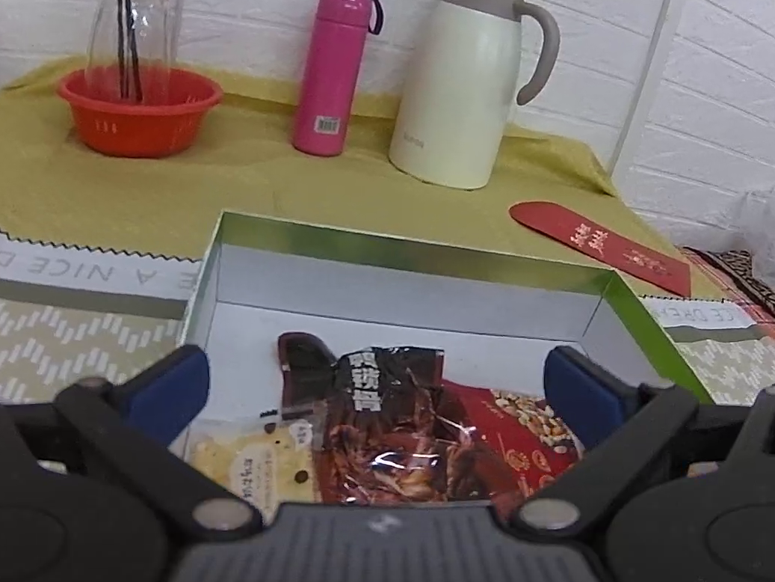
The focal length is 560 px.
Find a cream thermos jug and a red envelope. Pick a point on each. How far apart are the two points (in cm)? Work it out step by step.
Cream thermos jug: pixel (460, 84), depth ≈ 61.9 cm
Red envelope: pixel (551, 220), depth ≈ 63.2 cm
Difference in the image plane ≈ 18.8 cm
Depth difference = 63.2 - 61.9 = 1.3 cm
Total distance = sqrt(difference in the image plane^2 + depth difference^2) = sqrt(18.8^2 + 1.3^2) = 18.8 cm
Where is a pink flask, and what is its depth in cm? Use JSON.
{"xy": [344, 7], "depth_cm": 59.3}
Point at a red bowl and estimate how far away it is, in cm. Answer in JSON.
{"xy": [111, 129], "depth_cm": 49.6}
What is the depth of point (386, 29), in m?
0.68
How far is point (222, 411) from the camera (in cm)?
27.5
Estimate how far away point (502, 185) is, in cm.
71.4
